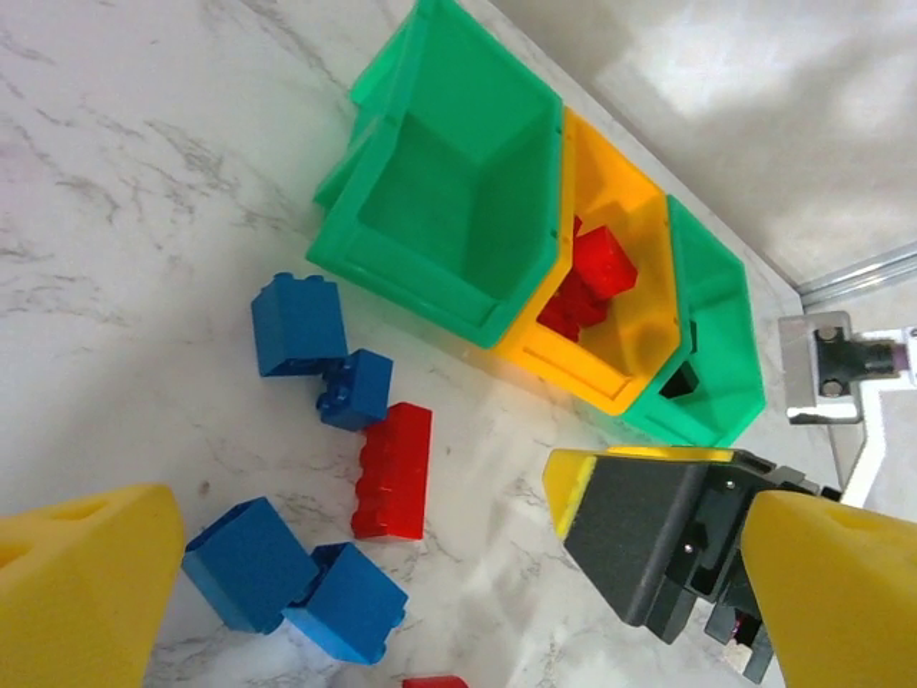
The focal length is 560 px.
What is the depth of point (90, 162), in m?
0.248
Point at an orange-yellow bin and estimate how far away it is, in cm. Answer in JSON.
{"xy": [619, 354], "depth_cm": 40.3}
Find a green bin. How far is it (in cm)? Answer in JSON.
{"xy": [440, 199], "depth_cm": 38.8}
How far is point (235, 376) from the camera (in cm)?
26.0
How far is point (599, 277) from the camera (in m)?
0.411
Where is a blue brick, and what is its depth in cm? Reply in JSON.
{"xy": [247, 562], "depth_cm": 20.9}
